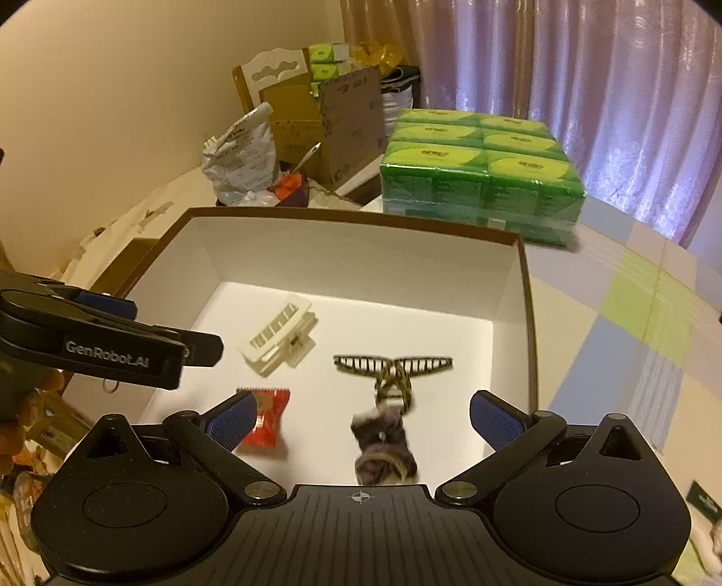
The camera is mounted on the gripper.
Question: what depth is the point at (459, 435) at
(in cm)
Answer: Maybe 26.4 cm.

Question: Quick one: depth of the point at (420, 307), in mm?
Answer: The point at (420, 307) sits about 347 mm away.

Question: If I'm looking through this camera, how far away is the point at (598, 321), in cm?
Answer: Looks like 31.7 cm.

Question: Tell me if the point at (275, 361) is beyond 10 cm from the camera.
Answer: yes

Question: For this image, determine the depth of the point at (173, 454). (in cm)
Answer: 7.6 cm or so.

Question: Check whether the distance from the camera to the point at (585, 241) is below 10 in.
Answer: no

